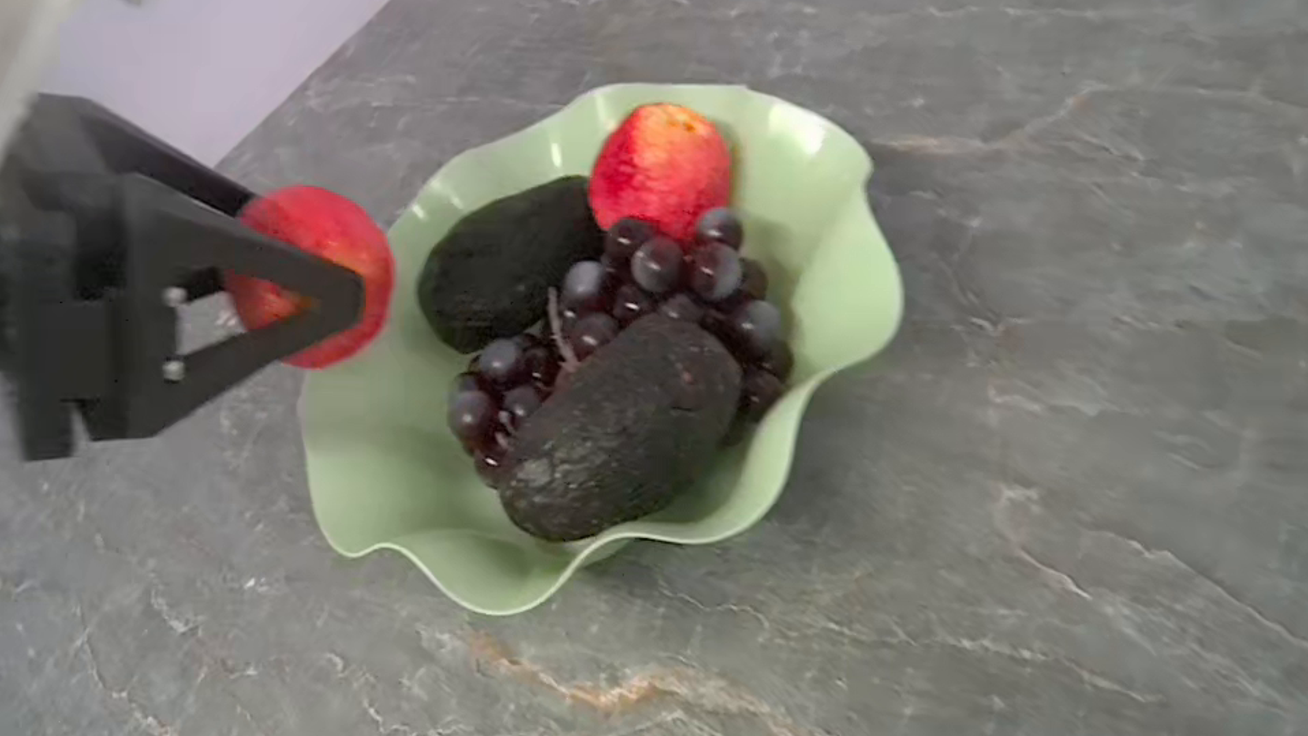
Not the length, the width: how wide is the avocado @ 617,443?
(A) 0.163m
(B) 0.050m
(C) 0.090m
B
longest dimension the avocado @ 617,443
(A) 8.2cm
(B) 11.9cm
A
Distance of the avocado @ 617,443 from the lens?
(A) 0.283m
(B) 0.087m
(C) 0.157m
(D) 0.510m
A
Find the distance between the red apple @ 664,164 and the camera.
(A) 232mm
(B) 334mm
B
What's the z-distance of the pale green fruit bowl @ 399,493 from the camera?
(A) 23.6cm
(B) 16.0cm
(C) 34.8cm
C
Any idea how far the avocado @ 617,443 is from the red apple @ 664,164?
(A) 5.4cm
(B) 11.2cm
B
